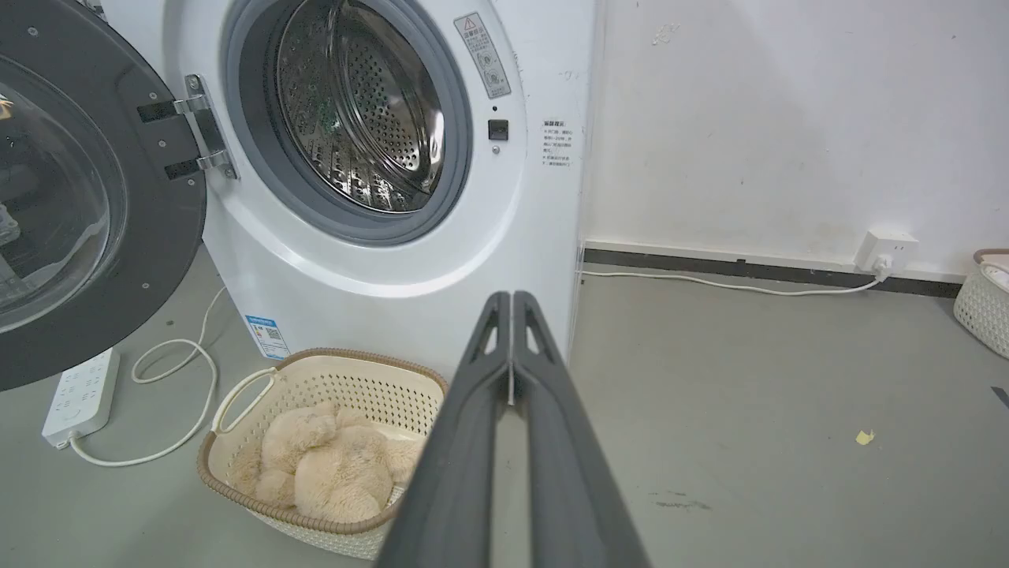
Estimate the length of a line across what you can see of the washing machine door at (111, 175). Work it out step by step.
Real size ≈ 39.6 cm
Endpoints: (111, 28), (111, 346)
Apparent size = 346 - 28 = 318 px
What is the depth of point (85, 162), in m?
0.425
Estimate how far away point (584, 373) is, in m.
0.775
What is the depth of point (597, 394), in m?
0.730
